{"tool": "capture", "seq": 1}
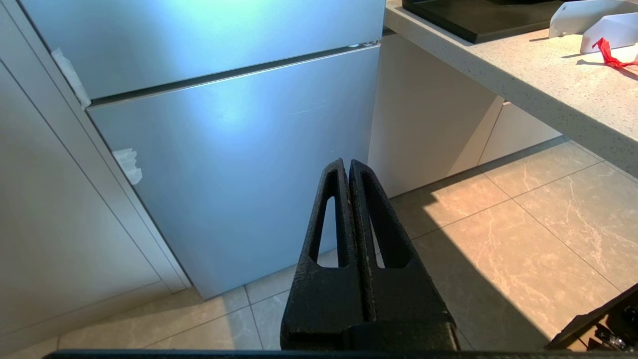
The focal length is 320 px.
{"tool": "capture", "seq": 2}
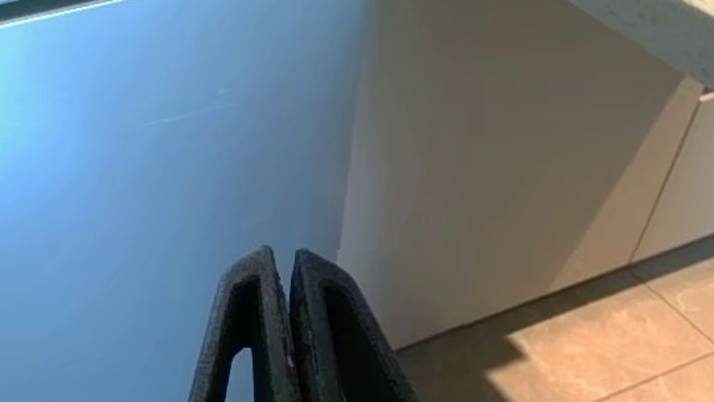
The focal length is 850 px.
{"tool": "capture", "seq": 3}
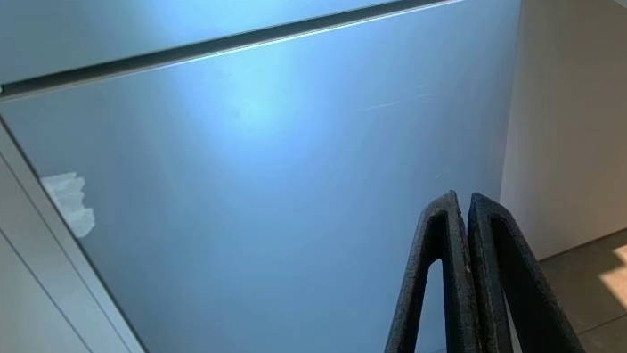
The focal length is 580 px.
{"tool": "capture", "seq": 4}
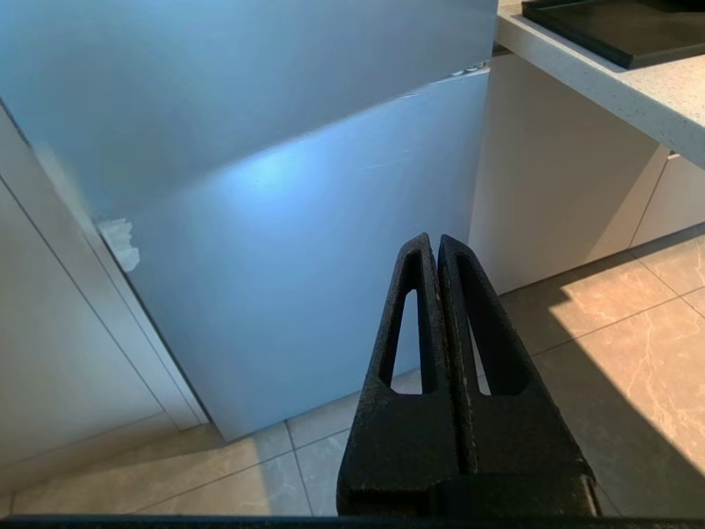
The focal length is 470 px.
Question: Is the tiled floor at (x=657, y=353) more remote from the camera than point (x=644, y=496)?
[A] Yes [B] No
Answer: A

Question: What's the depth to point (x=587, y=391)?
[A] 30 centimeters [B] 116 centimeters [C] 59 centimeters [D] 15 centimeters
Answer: B

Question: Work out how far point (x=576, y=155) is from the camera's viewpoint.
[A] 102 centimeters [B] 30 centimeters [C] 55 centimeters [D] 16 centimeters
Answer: A

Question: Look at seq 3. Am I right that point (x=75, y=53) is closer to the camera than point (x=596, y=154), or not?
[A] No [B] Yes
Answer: B

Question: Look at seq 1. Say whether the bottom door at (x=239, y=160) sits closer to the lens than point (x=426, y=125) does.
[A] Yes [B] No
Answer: A

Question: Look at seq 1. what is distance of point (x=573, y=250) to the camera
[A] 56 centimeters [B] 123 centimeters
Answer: B

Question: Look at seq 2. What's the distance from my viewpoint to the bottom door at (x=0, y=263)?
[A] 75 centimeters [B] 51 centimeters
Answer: A

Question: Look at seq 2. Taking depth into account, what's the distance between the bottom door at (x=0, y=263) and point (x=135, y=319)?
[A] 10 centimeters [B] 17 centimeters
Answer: B

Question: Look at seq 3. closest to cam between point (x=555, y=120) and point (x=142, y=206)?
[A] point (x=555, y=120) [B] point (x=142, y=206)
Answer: B

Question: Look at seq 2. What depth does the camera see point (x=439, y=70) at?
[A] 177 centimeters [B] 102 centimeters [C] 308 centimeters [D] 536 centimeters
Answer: B

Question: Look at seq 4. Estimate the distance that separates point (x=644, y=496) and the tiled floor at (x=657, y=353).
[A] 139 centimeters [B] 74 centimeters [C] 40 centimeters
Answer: C

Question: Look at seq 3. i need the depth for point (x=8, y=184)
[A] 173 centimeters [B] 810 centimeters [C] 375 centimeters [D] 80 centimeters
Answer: D

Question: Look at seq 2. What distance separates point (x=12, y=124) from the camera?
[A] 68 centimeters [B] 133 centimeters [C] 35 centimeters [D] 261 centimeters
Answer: A

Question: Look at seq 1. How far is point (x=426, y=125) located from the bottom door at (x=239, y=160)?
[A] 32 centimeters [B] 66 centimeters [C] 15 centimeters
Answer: B

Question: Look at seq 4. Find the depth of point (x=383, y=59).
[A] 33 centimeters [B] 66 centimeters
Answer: B

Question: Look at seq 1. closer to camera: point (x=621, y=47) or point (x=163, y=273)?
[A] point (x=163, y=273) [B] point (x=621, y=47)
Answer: B

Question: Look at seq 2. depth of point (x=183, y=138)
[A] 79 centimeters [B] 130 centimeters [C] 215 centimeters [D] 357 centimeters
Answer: A

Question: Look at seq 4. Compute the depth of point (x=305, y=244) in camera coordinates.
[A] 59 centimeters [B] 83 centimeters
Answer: B

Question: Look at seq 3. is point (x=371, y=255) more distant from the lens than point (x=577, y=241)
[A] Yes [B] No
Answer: B

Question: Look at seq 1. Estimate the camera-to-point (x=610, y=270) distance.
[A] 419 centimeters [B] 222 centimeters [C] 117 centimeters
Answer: C

